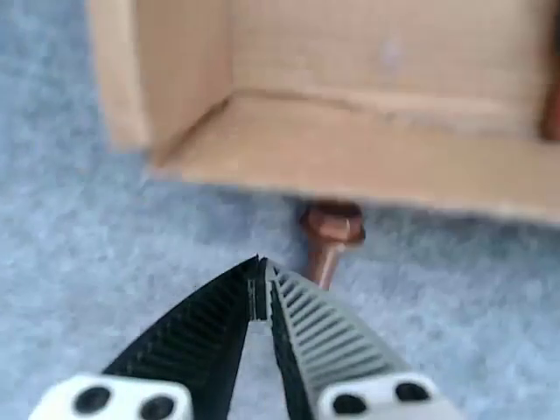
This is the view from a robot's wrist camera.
Question: how far away is the copper-brown hex-head metal bolt near (x=332, y=226) from the spot at (x=545, y=304)
[metres] Leave out the unit.
Answer: 0.087

Question: In this image, which is closer: the spot at (x=66, y=51) or the spot at (x=248, y=248)?
Answer: spot at (x=66, y=51)

Question: How far into the scene is the copper-brown hex-head metal bolt near (x=332, y=226), counting from the camera? [metres] Leave out the unit.
Answer: 0.112

Question: At what distance from the camera does the spot at (x=545, y=304) appear? [metres] Leave out the unit.
Answer: 0.138

Question: How much extra depth does the spot at (x=114, y=346) have over the spot at (x=164, y=325)? [metres] Leave out the unit.
Answer: 0.053

Question: Tell me the distance from the viewpoint to the spot at (x=173, y=220). [metres] Leave out the unit.
Answer: 0.124

